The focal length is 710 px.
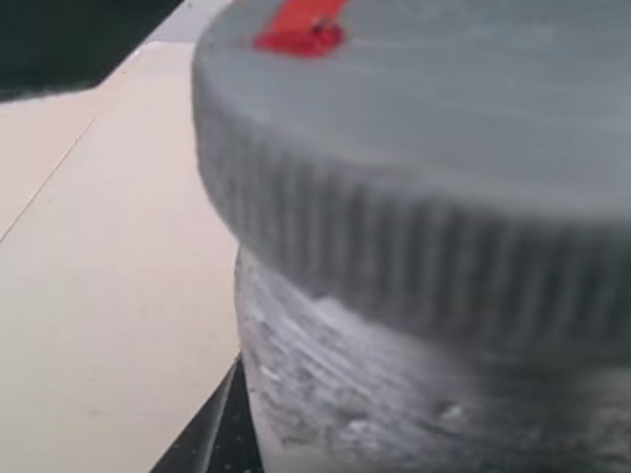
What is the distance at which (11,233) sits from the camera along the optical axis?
0.409 m

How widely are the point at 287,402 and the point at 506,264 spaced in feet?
0.068

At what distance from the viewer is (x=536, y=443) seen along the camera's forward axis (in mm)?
52

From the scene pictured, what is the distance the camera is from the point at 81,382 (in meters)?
0.306

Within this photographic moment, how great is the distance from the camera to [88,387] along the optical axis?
302 millimetres

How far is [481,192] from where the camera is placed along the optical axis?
47 mm

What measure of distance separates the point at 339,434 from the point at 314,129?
0.023 metres

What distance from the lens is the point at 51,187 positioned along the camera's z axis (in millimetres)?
456

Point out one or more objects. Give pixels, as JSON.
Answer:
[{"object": "jar", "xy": [529, 468]}]

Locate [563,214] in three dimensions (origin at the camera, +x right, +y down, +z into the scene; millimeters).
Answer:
(16, -1, 45)

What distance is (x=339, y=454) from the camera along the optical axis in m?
0.054

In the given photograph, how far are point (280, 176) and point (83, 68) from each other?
0.030 metres

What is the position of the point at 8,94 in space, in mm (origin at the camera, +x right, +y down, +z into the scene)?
(-28, -13, 68)

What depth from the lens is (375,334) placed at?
53mm
